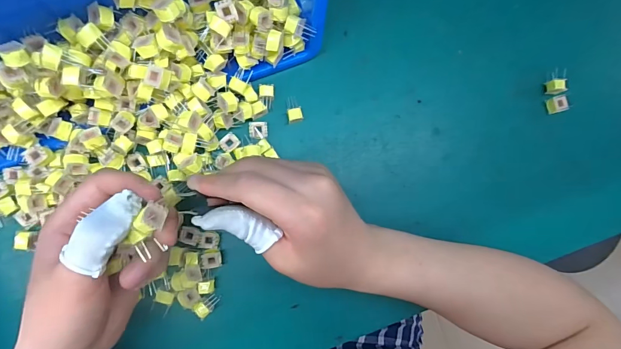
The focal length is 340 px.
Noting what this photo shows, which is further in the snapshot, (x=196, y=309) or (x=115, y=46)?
(x=196, y=309)

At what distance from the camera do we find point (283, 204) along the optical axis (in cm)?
19.2

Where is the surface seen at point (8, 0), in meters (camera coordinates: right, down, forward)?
(-0.191, -0.110, 0.215)

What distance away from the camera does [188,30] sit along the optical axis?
0.889 feet

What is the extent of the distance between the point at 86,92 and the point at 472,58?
35.6 cm

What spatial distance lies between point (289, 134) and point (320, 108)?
39mm

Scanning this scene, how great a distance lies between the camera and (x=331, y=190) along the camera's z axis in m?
0.210

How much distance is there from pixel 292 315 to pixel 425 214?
16.2 cm

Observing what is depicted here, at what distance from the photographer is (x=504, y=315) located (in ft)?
0.906

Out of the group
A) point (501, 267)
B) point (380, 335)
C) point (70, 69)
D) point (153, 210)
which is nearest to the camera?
point (153, 210)

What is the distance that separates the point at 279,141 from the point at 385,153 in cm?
10.4

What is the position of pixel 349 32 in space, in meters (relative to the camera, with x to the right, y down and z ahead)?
(0.038, -0.140, 0.335)

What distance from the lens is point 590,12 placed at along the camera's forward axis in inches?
13.98

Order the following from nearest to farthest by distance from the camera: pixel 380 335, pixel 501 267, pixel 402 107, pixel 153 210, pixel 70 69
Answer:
pixel 153 210 < pixel 70 69 < pixel 501 267 < pixel 402 107 < pixel 380 335

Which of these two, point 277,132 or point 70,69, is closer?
point 70,69

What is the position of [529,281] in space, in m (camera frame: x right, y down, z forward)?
(0.181, 0.089, 0.281)

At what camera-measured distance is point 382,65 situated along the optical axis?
1.109ft

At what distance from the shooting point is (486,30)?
0.358 meters

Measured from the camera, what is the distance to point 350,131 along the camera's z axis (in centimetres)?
33.0

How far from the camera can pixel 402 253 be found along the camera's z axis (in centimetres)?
25.3

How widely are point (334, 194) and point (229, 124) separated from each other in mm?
141

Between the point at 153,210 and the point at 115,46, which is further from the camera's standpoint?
the point at 115,46

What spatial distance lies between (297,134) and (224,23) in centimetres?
11.5
